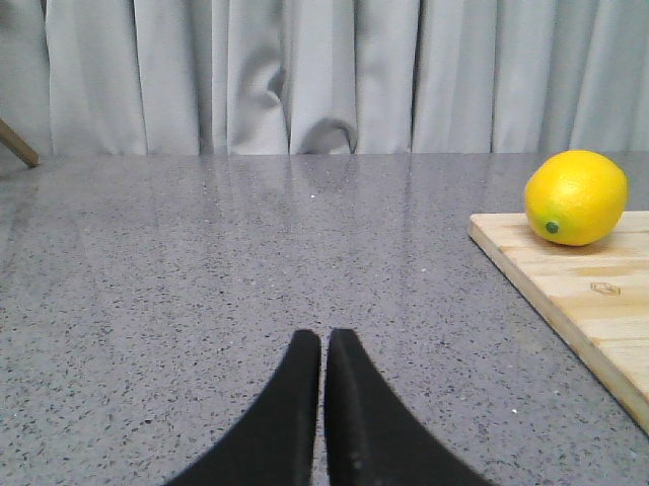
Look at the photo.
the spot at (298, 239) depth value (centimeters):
43.8
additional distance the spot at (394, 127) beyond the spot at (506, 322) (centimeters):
42.3
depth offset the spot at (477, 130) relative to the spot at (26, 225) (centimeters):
27.9
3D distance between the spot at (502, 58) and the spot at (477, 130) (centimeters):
10.5
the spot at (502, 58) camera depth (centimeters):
72.4
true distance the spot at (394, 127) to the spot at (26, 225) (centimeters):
48.5
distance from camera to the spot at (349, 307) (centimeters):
32.7
